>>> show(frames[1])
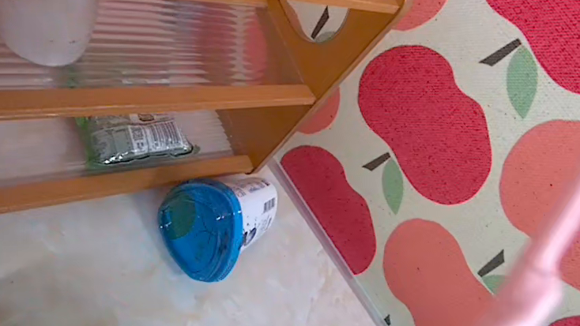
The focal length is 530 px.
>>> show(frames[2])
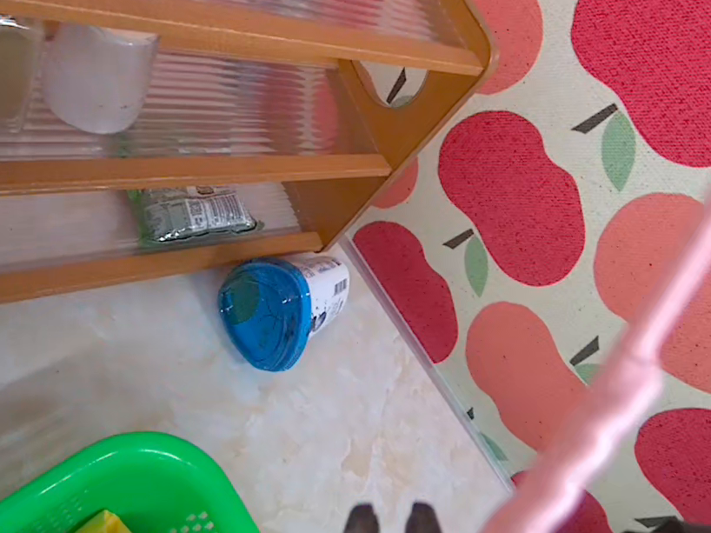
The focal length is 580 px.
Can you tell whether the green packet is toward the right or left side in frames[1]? Left
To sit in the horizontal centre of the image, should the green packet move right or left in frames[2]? Right
